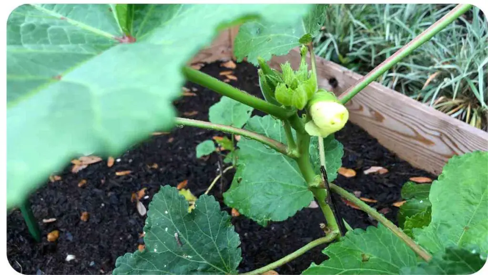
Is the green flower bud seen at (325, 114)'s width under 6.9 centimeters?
yes
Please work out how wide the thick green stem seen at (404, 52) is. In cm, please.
I'd estimate 0.8 centimeters.
